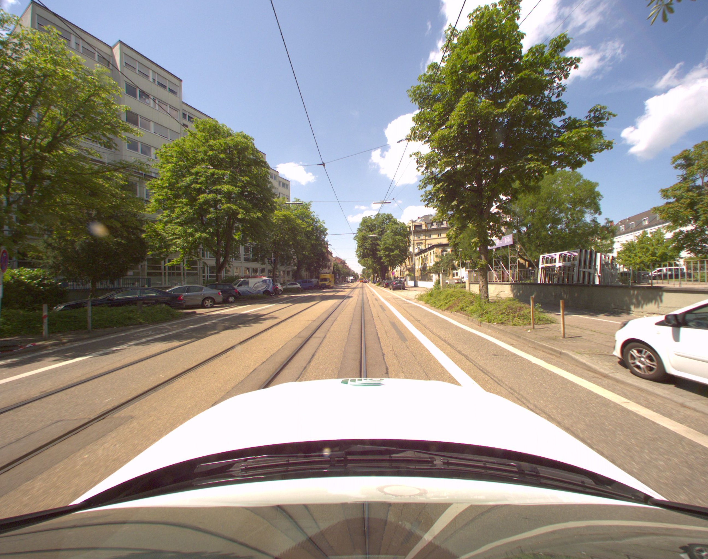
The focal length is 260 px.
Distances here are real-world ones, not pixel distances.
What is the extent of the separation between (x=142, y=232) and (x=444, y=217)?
771 inches

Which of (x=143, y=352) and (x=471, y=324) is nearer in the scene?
(x=143, y=352)

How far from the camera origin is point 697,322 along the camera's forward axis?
348 cm

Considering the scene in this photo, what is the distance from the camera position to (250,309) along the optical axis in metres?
15.2

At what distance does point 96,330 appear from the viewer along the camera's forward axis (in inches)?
356

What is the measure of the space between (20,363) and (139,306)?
5.66 meters

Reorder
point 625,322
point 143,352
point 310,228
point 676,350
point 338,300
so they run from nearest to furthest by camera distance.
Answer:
point 676,350
point 625,322
point 143,352
point 338,300
point 310,228

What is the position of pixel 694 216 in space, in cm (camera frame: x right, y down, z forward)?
(3670, -671, 2900)

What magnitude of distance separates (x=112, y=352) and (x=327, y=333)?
4919mm

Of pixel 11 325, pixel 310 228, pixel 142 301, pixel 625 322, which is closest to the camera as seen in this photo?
pixel 625 322

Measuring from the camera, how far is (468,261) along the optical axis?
132 feet

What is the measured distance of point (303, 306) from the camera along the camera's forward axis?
1539 cm

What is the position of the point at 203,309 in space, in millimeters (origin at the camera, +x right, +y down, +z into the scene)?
(-9161, 1851, 15654)

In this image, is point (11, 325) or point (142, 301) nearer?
point (11, 325)

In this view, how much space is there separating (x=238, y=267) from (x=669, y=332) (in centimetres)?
4759

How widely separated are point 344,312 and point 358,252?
55.1 meters

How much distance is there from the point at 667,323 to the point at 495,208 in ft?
23.5

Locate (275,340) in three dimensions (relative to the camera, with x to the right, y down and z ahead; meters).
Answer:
(-2.12, 1.58, 6.76)

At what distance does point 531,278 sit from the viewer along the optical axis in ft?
46.4

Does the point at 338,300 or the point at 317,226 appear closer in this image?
the point at 338,300

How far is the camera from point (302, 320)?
9966 mm

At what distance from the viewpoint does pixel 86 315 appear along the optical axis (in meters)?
9.60

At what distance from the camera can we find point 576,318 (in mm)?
8588
